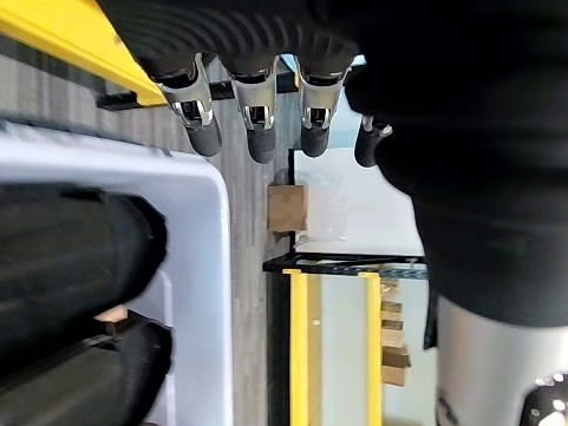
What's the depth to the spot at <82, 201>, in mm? 315 mm.
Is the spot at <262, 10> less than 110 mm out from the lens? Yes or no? yes
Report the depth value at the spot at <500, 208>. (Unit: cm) Estimated at 5.1 cm.
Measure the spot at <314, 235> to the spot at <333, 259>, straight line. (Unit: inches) They're about 5.8 in apart.
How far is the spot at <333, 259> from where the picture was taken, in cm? 172.0 cm.
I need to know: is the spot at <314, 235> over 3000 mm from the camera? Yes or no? no
